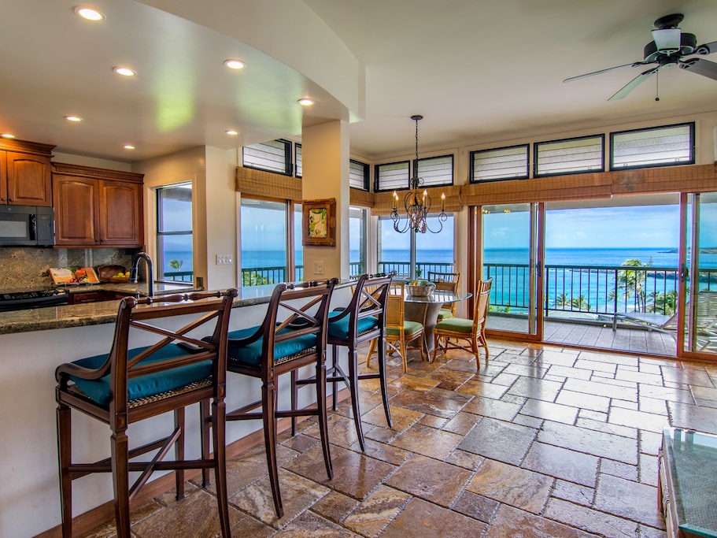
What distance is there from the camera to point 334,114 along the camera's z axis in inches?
126

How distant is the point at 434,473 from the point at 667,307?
6236 millimetres

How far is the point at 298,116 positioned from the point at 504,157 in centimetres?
336

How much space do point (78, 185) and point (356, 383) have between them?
12.8ft

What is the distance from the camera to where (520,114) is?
4.59 m

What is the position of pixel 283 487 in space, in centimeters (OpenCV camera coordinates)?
(-40, 117, 216)

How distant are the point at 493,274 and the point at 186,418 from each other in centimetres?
483

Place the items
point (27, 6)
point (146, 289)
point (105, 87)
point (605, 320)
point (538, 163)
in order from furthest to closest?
point (605, 320) > point (538, 163) > point (146, 289) > point (105, 87) > point (27, 6)

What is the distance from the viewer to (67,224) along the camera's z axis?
434cm

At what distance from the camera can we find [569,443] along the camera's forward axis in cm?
261

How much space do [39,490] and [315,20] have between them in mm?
2900

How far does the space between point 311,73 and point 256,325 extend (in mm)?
1645

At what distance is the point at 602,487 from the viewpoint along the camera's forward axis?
6.98 feet

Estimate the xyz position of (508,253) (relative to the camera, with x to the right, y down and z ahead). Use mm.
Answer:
(2141, -225, 5686)

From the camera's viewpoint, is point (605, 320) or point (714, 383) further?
point (605, 320)

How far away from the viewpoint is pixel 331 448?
2.56 metres

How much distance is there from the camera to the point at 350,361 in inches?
98.9

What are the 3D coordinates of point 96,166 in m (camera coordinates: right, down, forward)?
(-3.08, -1.21, 4.79)

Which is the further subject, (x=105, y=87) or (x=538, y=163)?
(x=538, y=163)

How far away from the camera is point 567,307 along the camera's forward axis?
7282 millimetres

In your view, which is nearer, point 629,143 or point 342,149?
point 342,149

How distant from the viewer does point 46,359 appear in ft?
5.72

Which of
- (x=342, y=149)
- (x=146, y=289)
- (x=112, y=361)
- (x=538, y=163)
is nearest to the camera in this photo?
(x=112, y=361)
